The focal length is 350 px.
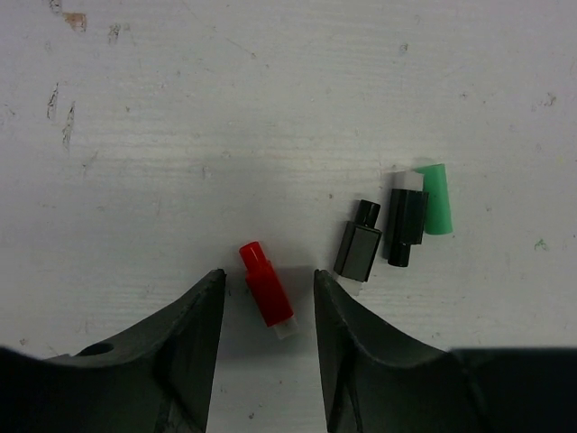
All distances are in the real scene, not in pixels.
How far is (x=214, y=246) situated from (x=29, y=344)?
87 millimetres

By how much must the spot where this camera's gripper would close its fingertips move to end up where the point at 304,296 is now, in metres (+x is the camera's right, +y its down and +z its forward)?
(0.013, 0.010, 0.008)

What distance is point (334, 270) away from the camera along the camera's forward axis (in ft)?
0.497

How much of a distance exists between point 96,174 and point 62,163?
0.045 feet

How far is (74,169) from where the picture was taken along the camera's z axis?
0.463 feet

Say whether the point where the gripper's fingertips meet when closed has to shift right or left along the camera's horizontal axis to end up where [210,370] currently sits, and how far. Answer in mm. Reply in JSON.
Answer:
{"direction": "left", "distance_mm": 19}

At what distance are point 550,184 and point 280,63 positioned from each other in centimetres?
13.8

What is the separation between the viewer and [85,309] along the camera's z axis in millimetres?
146

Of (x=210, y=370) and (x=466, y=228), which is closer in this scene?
(x=210, y=370)

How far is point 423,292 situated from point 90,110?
16.3 cm

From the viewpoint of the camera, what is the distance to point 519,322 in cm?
17.0

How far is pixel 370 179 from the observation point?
15.5cm

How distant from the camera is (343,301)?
0.106m

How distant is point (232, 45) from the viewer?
144 mm

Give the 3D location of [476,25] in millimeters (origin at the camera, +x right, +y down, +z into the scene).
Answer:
(81, -86, 154)

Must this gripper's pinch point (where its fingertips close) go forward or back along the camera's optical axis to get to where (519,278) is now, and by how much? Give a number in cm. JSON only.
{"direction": "forward", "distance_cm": 1.9}

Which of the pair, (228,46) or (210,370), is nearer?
(210,370)

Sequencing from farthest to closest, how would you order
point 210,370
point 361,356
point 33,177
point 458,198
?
1. point 458,198
2. point 33,177
3. point 210,370
4. point 361,356

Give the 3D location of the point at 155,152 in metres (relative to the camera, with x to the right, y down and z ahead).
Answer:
(-0.057, -0.027, 0.144)

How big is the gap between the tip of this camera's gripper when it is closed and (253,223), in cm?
2.5

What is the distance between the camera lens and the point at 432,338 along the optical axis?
0.541 feet

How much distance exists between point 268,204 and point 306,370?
0.077 metres

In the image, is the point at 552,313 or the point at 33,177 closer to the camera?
the point at 33,177

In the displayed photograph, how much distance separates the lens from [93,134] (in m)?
0.141

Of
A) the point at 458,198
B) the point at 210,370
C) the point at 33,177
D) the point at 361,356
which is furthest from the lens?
the point at 458,198

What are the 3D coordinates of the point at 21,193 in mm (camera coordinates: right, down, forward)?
(-110, -10, 140)
